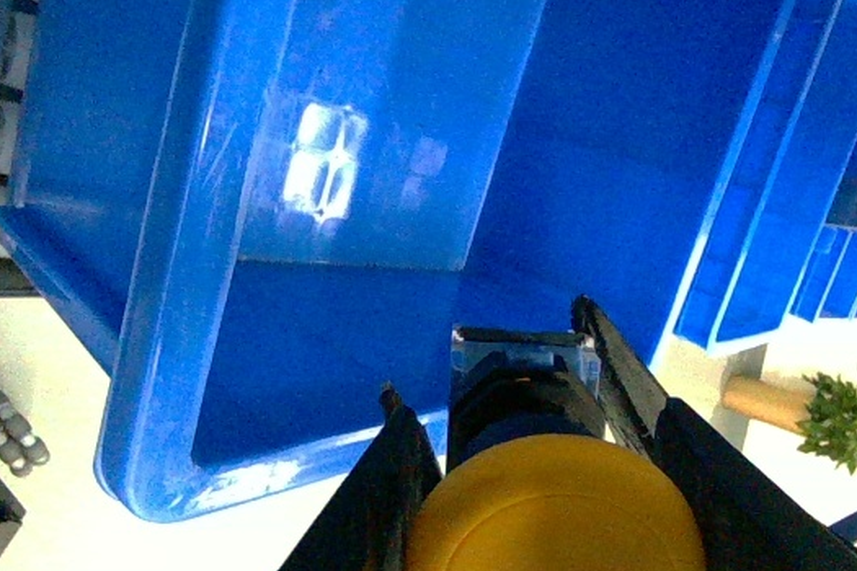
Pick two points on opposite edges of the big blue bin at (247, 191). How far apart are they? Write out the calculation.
True span ≈ 36.5 cm
Edge pixels: (12, 200), (719, 200)
Span in the image = 719 - 12 = 707 px
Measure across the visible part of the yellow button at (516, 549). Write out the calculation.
True span ≈ 3.3 cm
Edge pixels: (408, 549), (702, 549)
Span in the image = 702 - 408 = 294 px
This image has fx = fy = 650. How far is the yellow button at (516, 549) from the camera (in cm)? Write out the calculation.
Depth = focal length × true span / span in the image = 650 × 3.3 / 294 = 7.3 cm
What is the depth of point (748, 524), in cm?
6.9
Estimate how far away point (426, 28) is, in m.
0.41
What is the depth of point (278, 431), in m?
0.20
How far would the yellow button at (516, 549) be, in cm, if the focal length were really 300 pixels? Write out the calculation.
Depth = focal length × true span / span in the image = 300 × 3.3 / 294 = 3.4 cm
